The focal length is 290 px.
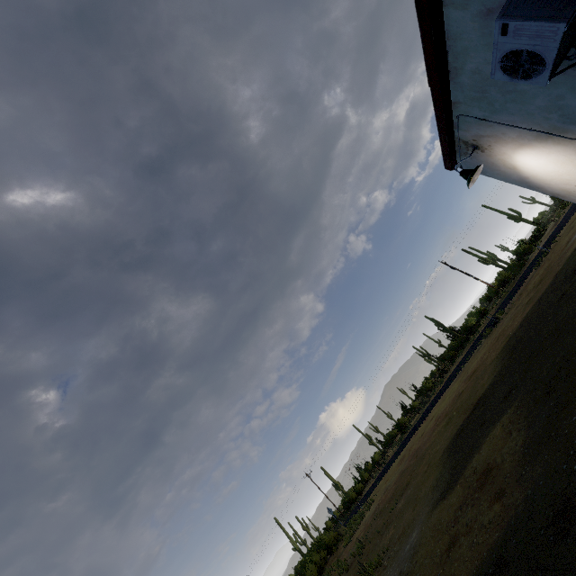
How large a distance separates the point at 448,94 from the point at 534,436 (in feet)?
23.8

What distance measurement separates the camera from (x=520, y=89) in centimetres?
370

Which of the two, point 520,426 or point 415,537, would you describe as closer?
point 520,426

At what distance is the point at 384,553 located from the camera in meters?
12.2

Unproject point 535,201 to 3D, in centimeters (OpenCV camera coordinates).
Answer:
(6605, -2322, 7700)

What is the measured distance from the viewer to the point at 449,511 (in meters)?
8.14

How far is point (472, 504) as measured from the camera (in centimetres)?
711

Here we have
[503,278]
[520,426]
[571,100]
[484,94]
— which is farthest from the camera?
[503,278]

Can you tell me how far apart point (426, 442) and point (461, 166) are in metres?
19.6

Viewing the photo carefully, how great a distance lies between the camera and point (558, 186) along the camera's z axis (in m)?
5.35

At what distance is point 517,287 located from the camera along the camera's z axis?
2544 cm

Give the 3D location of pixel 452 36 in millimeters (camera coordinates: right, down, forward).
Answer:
(1983, -3037, 3477)

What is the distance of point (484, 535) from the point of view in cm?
579

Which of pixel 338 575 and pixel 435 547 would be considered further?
pixel 338 575

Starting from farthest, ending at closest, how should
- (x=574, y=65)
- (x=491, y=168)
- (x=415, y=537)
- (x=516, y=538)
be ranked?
(x=415, y=537), (x=491, y=168), (x=516, y=538), (x=574, y=65)

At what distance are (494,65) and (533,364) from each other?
10.1m

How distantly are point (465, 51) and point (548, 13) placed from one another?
1.41 meters

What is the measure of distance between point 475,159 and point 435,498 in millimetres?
11078

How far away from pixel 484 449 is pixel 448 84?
31.3 feet

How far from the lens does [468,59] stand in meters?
3.68

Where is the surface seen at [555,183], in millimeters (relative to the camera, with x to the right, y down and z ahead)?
(4910, -1923, 5281)

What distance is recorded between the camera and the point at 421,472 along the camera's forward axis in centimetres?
1530

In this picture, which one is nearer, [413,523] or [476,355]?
[413,523]
